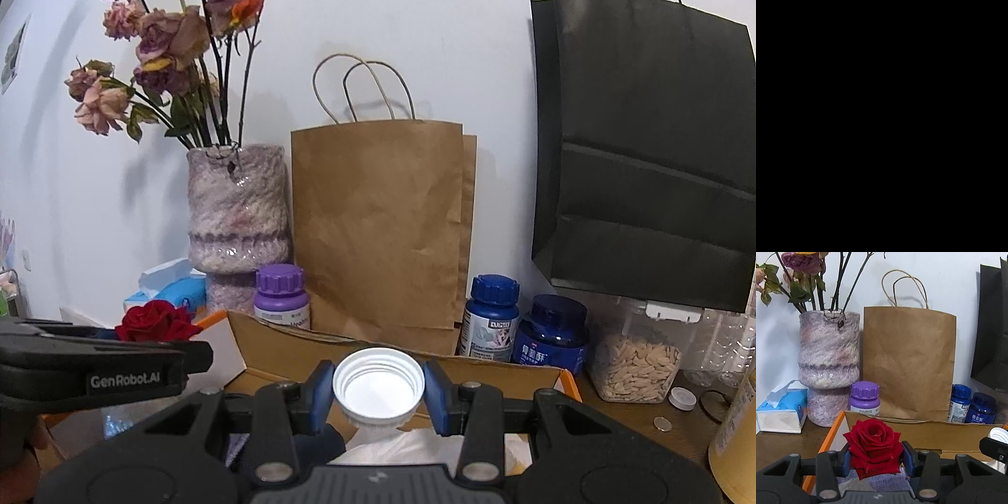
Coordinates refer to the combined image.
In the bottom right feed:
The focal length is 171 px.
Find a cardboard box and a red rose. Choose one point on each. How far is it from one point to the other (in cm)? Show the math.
Cardboard box: at (925, 433), depth ≈ 29.2 cm
Red rose: at (874, 446), depth ≈ 12.1 cm
Offset in the image plane ≈ 8.9 cm
Depth offset = 29.2 - 12.1 = 17.1 cm
Total distance = sqrt(offset in the image plane^2 + depth offset^2) = sqrt(8.9^2 + 17.1^2) = 19.3 cm
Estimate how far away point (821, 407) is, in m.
0.34
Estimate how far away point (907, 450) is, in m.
0.12
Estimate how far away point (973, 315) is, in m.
0.35
